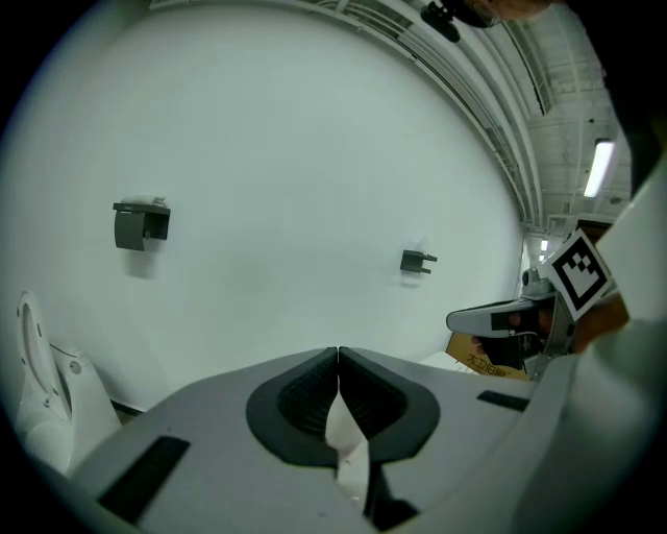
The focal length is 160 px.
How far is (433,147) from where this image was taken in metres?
0.715

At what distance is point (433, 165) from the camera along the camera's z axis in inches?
28.80

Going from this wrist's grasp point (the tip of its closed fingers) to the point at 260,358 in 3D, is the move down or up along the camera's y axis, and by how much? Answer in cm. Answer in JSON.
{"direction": "down", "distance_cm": 30.1}

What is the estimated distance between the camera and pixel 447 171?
31.14 inches

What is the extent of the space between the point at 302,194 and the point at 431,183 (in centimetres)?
73.1

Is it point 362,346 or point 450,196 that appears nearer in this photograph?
point 362,346

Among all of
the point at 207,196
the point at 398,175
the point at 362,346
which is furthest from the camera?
the point at 362,346

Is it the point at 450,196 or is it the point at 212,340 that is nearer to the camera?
the point at 212,340

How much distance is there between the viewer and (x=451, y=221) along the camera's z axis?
0.867 meters

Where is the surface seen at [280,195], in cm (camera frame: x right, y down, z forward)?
(-18.4, -24.6, 48.1)

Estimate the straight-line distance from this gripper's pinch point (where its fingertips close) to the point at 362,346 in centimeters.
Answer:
72.1

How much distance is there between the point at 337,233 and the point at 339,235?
1.2 cm

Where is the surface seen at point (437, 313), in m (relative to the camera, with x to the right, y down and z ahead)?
(0.692, 0.303, 0.959)

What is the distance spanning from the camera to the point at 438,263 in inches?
34.18

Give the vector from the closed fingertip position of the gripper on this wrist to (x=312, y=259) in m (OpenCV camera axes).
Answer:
(-0.095, -0.090, 0.455)

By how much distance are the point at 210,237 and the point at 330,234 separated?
412mm

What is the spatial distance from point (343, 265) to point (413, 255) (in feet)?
1.114

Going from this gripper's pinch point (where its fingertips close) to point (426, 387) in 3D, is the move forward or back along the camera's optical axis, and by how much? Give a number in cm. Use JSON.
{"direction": "back", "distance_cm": 5.5}

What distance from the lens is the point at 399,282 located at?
0.760 m

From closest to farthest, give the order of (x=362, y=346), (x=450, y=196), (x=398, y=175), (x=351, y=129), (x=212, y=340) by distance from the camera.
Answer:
1. (x=212, y=340)
2. (x=351, y=129)
3. (x=398, y=175)
4. (x=362, y=346)
5. (x=450, y=196)

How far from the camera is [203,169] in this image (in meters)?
0.363

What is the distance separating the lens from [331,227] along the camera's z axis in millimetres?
573

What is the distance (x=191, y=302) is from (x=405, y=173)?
3.418 ft

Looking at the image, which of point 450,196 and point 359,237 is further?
point 450,196

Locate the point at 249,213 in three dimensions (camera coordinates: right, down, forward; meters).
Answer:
(-0.277, -0.180, 0.454)

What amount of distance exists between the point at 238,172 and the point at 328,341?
729 millimetres

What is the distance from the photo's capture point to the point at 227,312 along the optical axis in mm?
477
